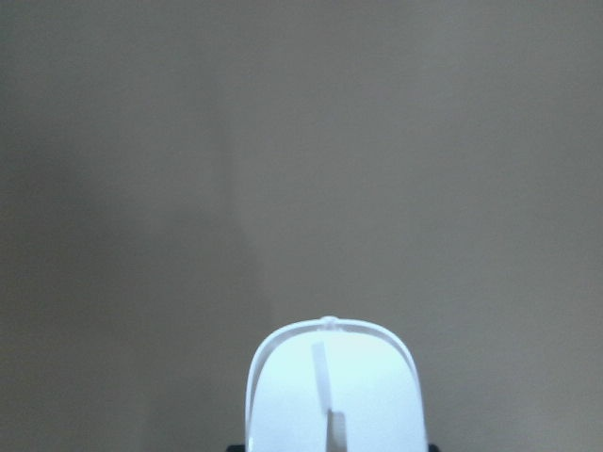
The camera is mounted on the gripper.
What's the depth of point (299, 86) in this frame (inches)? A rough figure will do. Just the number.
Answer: 12
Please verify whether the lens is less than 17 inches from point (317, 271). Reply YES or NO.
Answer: YES
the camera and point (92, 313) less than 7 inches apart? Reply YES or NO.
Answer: NO
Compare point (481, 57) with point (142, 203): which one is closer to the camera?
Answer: point (142, 203)
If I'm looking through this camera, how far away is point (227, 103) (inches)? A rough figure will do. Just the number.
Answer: 12
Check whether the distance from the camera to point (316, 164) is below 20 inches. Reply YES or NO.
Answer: YES
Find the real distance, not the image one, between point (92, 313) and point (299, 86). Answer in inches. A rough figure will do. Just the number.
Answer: 8
